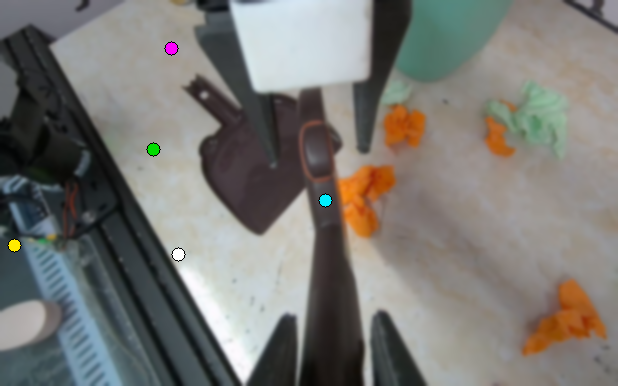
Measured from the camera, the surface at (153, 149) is 44.5 cm away.
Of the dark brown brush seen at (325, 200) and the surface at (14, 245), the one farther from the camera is the surface at (14, 245).
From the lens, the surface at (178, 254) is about 39.3 cm away.
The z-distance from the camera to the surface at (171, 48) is 50.1 cm.
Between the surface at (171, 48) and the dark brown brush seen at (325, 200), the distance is 47.8 cm.
